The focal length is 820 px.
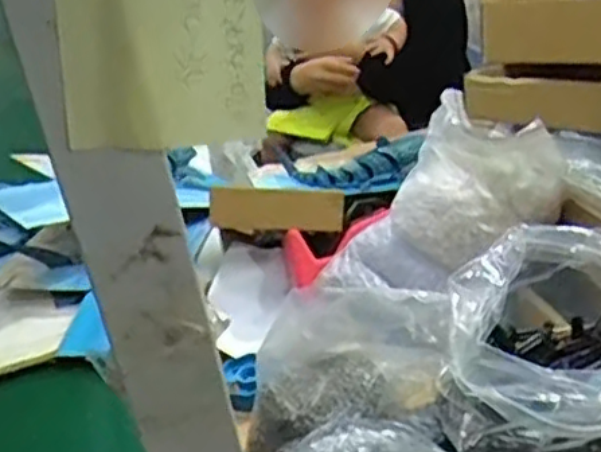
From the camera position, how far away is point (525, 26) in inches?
40.77

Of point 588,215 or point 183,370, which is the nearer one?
point 183,370

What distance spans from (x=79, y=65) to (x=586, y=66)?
0.862 meters

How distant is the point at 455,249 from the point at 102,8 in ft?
2.170

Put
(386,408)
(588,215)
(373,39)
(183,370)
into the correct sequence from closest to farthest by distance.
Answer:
(183,370), (386,408), (588,215), (373,39)

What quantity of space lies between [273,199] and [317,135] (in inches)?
26.64

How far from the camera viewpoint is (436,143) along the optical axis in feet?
3.131

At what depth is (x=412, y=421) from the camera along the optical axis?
0.724 m

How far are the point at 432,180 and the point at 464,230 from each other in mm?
76

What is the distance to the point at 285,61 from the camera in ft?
5.434

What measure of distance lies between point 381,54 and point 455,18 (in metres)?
0.259

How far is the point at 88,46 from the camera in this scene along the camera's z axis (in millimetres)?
288

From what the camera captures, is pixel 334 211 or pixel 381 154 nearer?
pixel 334 211

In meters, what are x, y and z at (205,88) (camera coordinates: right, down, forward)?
(-0.035, -0.051, 0.302)

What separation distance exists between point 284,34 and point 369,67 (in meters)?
0.248

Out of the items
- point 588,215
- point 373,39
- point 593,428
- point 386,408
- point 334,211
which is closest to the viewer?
point 593,428

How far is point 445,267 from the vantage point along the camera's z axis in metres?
0.901

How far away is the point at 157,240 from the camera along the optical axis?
32.1 centimetres

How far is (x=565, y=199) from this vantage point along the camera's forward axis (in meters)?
0.862

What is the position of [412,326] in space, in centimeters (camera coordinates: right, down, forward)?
(10.3, 9.2, 75.3)

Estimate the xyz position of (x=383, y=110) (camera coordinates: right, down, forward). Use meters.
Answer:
(0.167, -0.231, 1.628)

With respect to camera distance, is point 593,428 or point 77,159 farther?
point 593,428

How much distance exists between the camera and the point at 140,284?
0.326m
